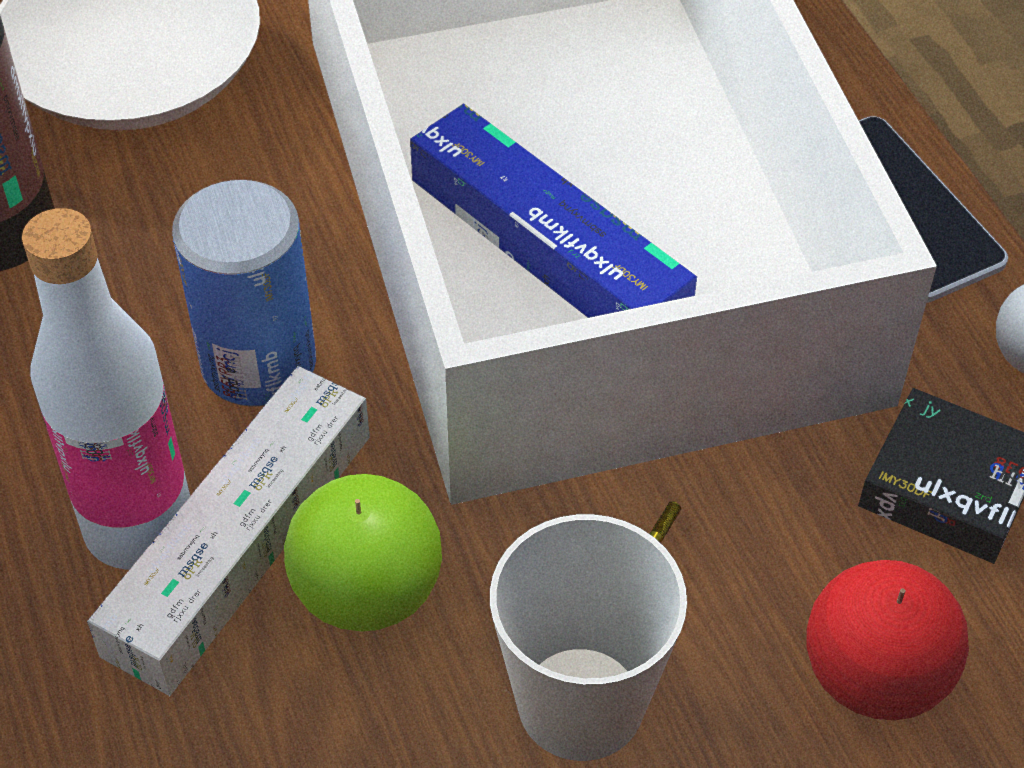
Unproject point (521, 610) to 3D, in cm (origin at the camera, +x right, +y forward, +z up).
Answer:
(0.5, 90.4, -11.0)

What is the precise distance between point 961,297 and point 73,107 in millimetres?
566

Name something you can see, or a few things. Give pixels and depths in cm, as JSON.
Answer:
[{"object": "bowl", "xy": [127, 56], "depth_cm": 122.0}, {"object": "bottle", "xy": [100, 396], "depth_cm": 87.2}]

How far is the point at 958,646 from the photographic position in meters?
0.893

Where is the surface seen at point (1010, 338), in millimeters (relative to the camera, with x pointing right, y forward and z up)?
(278, 1038, 25)

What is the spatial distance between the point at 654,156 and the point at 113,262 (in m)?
0.339

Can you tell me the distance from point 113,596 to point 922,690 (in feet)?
1.309

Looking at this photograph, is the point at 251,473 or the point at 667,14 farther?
the point at 667,14

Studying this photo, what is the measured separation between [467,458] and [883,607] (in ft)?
0.757

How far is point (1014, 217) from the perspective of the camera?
2177 millimetres

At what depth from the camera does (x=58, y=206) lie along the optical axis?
1.144m

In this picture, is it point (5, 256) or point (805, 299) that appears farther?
point (5, 256)

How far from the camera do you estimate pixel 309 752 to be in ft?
3.023

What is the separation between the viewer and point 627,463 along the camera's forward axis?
1025 millimetres

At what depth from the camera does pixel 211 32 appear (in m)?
1.223

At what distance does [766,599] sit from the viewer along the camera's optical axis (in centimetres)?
97.5

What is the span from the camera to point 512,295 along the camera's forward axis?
1098mm

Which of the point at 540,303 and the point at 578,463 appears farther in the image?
the point at 540,303
